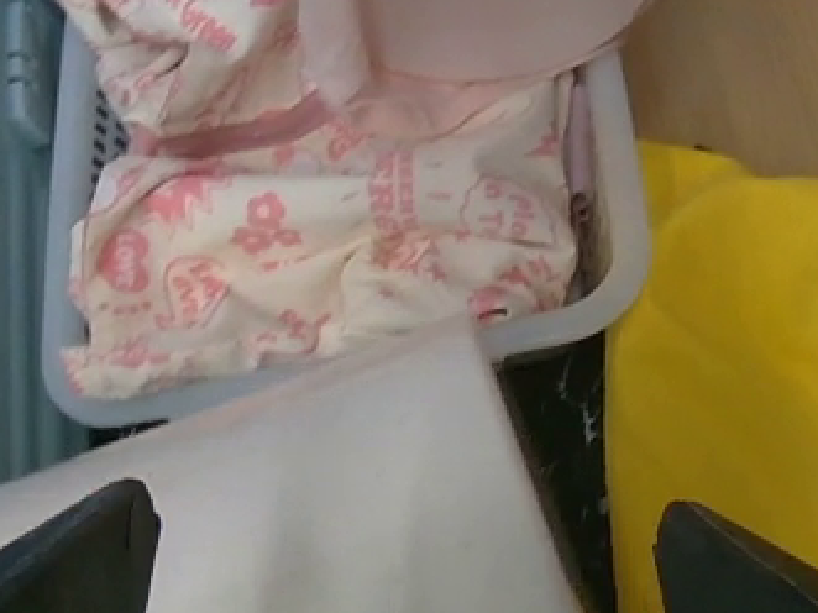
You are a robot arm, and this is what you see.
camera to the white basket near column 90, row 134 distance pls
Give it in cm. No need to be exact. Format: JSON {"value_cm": 48}
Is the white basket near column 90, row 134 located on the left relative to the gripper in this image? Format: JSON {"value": true}
